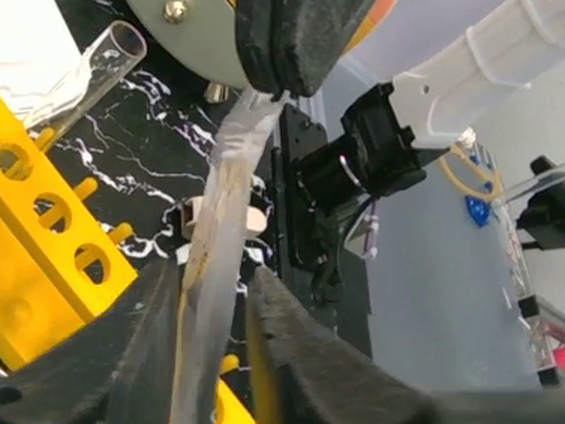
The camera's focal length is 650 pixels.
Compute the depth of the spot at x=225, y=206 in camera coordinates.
11.9 centimeters.
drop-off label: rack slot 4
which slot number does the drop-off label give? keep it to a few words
slot 4
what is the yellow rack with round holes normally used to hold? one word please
tubes
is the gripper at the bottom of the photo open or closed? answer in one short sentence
it's partly open, with a gap between its two dark fingers.
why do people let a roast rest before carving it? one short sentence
resting helps the meat hold onto its juices when it's cut.
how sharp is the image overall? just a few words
a bit soft, blurry up close
